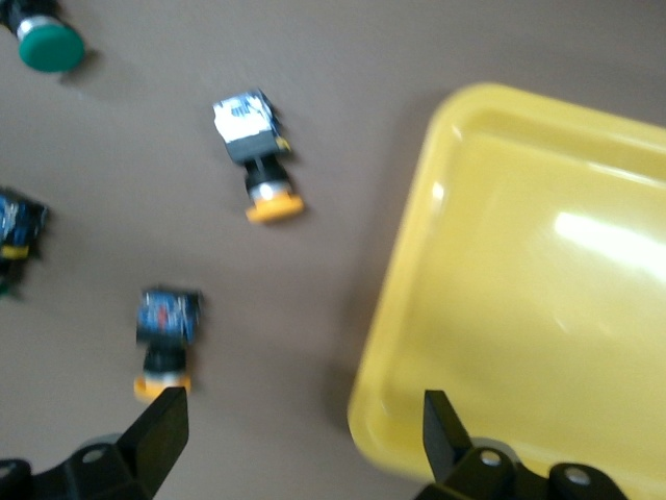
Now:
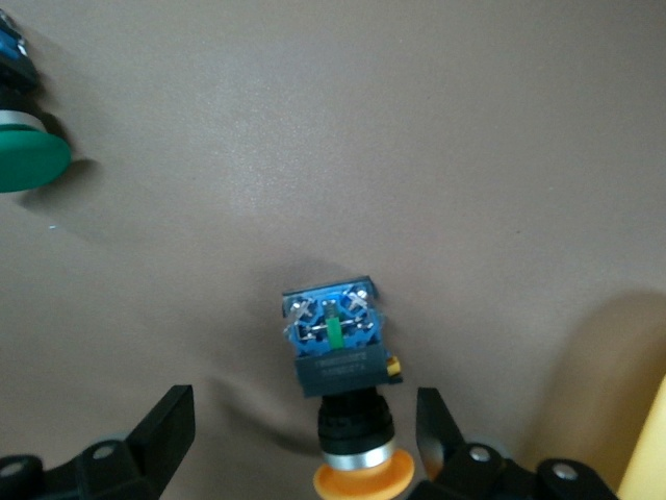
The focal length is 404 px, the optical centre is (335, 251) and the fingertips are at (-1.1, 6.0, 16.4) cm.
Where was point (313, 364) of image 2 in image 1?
[237, 144]
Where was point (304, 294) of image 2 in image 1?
[223, 102]
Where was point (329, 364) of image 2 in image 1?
[245, 143]
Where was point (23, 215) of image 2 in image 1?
[60, 89]
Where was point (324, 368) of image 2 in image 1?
[242, 145]
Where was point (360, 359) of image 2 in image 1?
[258, 137]
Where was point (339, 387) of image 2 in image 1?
[254, 155]
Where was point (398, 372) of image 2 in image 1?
[285, 146]
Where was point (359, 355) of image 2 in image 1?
[257, 134]
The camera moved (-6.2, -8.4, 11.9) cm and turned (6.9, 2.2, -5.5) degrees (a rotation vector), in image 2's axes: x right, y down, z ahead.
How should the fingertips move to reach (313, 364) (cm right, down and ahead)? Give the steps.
Match in image 1: (237, 144)
Lens distortion: small
With the camera's turn undone = (237, 144) rotated by (-6.9, -2.2, 5.5) degrees = (231, 184)
Disparity in y = 184 − 364 = -180 px
Pixels from centre = 184 − 251 = -67 px
Depth = (focal length × move down − pixels from centre × move ahead) / disparity = (404 × (-8.4) − (-67) × 11.9) / (-180) = (-3393.6 − (-797.3)) / (-180) = -2596.3 / (-180) = 14.4 cm
Right of the camera = (x − centre x) × depth / focal length = (313 − 335) × 14.4 / 404 = -0.8 cm
Down from the camera = (y − centre y) × depth / focal length = (364 − 251) × 14.4 / 404 = 4.0 cm
Offset = (right, down, depth) − fingertips = (-0.8, 4.0, 14.4) − (-1.1, 6.0, 16.4) = (0.3, -2.0, -2.0) cm
Is that point where the fingertips would close? no
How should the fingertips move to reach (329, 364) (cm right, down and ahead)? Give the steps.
Match in image 1: (245, 143)
Lens distortion: small
With the camera's turn undone = (245, 143) rotated by (-6.9, -2.2, 5.5) degrees = (239, 184)
Disparity in y = 184 − 364 = -180 px
Pixels from centre = 184 − 251 = -67 px
Depth = (focal length × move down − pixels from centre × move ahead) / disparity = (404 × (-8.4) − (-67) × 11.9) / (-180) = (-3393.6 − (-797.3)) / (-180) = -2596.3 / (-180) = 14.4 cm
Right of the camera = (x − centre x) × depth / focal length = (329 − 335) × 14.4 / 404 = -0.2 cm
Down from the camera = (y − centre y) × depth / focal length = (364 − 251) × 14.4 / 404 = 4.0 cm
Offset = (right, down, depth) − fingertips = (-0.2, 4.0, 14.4) − (-1.1, 6.0, 16.4) = (0.9, -2.0, -2.0) cm
Is that point where the fingertips would close? no
